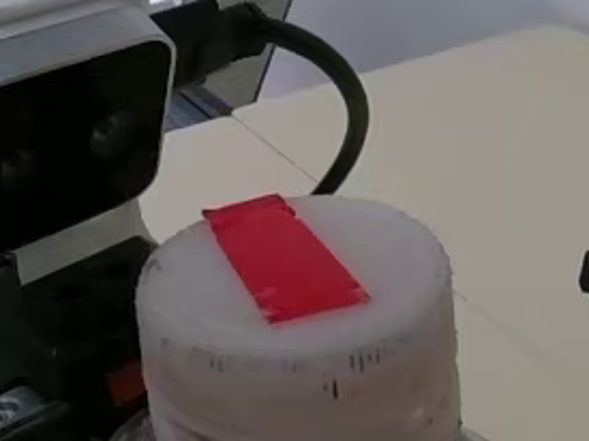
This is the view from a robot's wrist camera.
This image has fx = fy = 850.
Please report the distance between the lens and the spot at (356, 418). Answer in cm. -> Approximately 9.4 centimeters.
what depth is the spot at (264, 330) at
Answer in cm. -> It's about 9.2 centimeters away.
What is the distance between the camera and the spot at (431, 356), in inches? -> It's about 3.9 inches away.
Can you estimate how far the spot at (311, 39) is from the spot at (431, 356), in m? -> Somewhere around 0.104 meters.
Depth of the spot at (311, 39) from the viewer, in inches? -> Looks like 7.3 inches.
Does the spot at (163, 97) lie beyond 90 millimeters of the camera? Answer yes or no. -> Yes.
